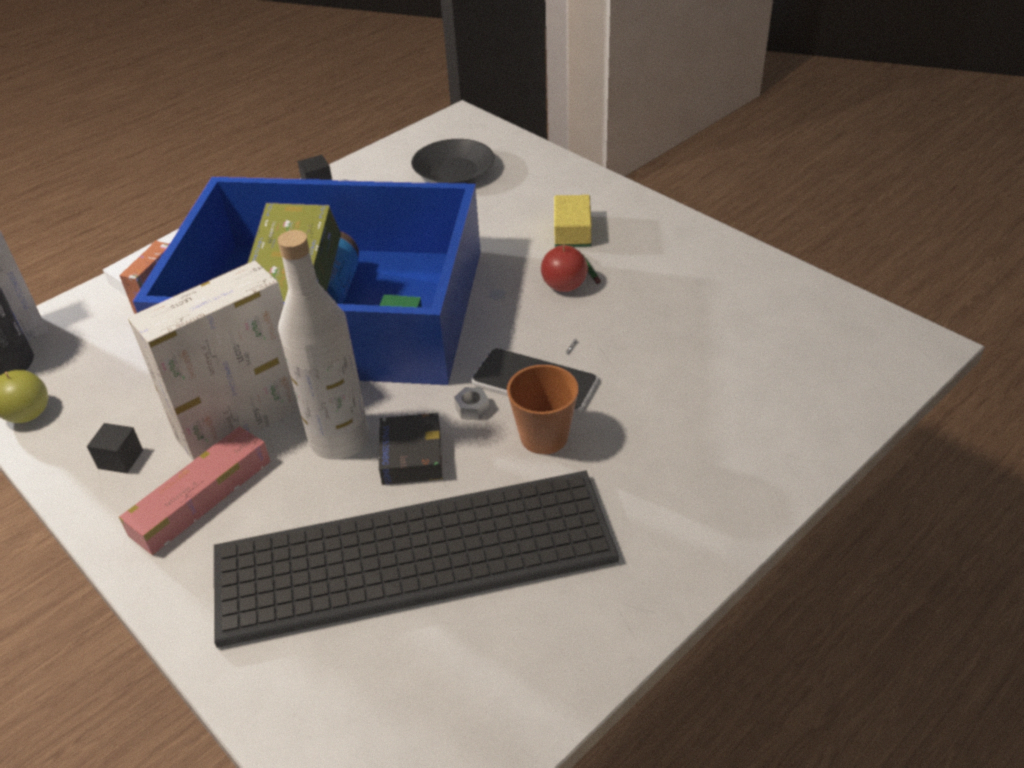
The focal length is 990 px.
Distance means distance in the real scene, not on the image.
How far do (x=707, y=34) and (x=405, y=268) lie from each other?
5.807 ft

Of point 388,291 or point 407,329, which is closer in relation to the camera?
point 407,329

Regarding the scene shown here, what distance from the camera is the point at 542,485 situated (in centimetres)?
114.7

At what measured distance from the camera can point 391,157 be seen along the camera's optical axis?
5.696 feet

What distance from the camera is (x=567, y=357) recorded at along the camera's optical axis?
1.333 metres

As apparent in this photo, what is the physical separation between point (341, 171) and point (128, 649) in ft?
3.128

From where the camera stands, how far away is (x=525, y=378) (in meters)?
1.201

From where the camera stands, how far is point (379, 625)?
1.038 metres

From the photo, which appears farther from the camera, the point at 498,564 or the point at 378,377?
the point at 378,377

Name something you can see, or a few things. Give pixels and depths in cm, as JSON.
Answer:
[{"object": "plate", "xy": [453, 160], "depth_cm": 171.2}]

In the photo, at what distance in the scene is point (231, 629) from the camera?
102.6 centimetres

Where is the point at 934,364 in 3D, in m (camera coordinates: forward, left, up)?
(1.291, -0.551, 0.025)

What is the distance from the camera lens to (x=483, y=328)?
1385 millimetres

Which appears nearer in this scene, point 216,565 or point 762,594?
point 216,565

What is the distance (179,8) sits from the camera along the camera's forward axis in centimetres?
398.9

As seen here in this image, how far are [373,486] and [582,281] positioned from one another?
44.7 cm

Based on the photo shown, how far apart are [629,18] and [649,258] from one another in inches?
53.00

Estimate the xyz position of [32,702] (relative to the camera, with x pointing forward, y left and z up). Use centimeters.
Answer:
(174.7, 84.6, -56.2)
